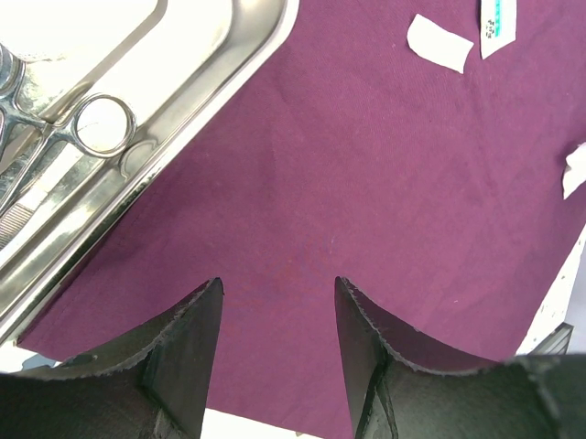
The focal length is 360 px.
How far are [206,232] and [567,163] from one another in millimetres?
500

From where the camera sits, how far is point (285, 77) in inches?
7.73

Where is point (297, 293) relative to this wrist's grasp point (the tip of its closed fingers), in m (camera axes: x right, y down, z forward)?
(0.007, 0.025, 0.100)

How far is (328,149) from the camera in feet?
0.75

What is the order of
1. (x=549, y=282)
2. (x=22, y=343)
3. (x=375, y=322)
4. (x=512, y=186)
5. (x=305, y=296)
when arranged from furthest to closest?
(x=549, y=282)
(x=512, y=186)
(x=305, y=296)
(x=22, y=343)
(x=375, y=322)

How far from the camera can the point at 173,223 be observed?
182mm

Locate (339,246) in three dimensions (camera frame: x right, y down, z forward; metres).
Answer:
(0.029, 0.017, 0.261)

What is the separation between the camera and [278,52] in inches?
7.47

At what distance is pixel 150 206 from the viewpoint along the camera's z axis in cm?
17.2

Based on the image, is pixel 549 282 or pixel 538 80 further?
pixel 549 282

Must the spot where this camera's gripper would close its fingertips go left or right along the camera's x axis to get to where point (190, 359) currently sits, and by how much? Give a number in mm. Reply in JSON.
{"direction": "left", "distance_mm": 22}

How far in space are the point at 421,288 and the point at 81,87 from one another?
31.0cm

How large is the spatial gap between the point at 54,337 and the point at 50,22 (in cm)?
13.3

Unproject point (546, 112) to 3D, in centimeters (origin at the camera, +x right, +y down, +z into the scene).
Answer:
(27.8, -12.3, 39.7)

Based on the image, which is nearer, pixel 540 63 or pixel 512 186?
pixel 540 63

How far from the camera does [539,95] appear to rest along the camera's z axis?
37.6 centimetres

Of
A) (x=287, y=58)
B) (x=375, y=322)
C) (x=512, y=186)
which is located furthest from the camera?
(x=512, y=186)

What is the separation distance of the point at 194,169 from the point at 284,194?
0.194 feet

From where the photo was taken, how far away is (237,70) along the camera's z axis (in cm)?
14.1

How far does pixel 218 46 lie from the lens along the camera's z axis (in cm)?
17.3

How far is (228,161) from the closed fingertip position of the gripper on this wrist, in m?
0.08

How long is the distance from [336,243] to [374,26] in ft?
0.48

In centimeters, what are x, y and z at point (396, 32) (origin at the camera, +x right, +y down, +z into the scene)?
(6.5, -12.7, 23.6)

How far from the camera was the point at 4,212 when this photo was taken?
14.1 centimetres

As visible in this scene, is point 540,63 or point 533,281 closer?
point 540,63

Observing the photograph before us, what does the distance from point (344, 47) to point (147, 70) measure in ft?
0.38

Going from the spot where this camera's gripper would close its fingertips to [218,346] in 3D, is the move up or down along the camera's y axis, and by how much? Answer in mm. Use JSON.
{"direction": "down", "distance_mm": 53}
